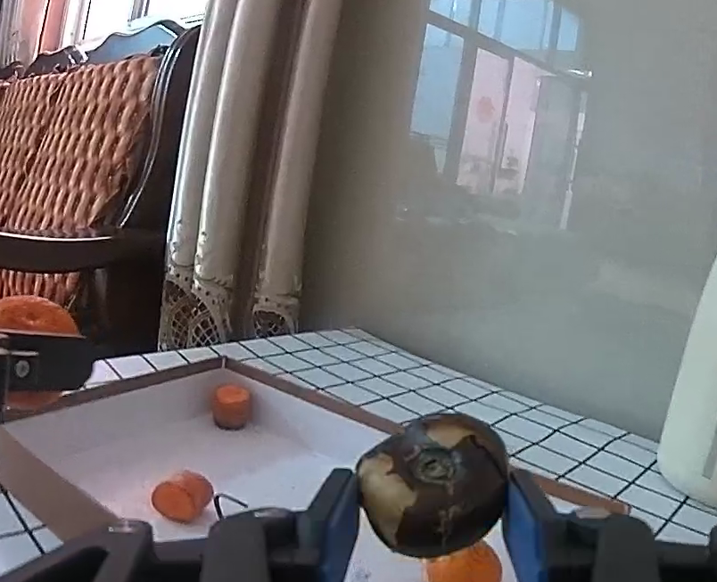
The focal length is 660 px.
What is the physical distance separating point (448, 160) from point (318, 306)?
28.1 cm

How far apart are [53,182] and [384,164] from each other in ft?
2.226

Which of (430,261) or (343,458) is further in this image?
(430,261)

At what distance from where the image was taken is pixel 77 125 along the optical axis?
1147 millimetres

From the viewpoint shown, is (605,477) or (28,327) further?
(605,477)

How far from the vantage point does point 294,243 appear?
86.7cm

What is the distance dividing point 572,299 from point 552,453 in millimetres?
192

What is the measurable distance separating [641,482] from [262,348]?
16.17 inches

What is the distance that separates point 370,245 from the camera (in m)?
0.859

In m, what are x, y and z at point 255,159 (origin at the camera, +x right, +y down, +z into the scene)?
(-0.136, -0.173, 0.856)

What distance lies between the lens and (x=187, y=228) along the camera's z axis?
86.7 centimetres

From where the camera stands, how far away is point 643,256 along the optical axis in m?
0.615

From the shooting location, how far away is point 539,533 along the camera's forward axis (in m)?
0.100

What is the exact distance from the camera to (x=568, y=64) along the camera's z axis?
66.5 cm

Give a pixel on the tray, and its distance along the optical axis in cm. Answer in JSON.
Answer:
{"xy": [292, 461], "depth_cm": 46.1}

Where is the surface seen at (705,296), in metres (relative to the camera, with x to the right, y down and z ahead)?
(0.280, 0.002, 0.488)

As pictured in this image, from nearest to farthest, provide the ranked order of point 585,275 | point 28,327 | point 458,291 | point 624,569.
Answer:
point 624,569
point 28,327
point 585,275
point 458,291

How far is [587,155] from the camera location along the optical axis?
2.145ft
